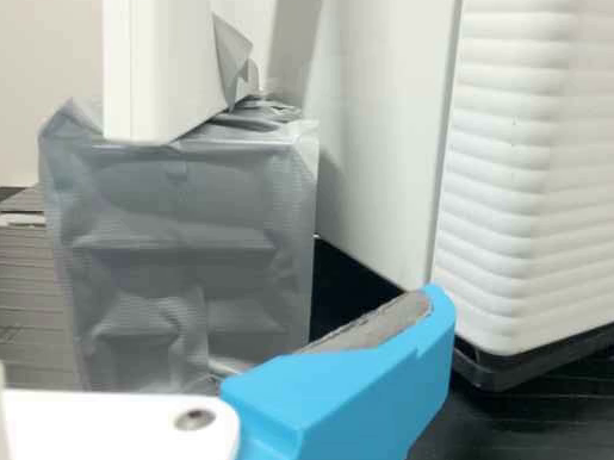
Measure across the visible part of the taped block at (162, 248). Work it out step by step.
True span ≈ 9.1 cm
Endpoints: (53, 250), (311, 246)
Span in pixels = √((311 - 53)² + (250 - 246)²) = 258 px
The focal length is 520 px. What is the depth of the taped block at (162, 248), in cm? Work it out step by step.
Depth = focal length · true span / span in pixels = 520 · 9.1 / 258 = 18.3 cm
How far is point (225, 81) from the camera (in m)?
0.220
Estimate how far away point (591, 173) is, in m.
0.173
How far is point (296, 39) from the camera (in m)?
0.271
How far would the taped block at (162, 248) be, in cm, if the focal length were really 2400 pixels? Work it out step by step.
Depth = focal length · true span / span in pixels = 2400 · 9.1 / 258 = 84.7 cm
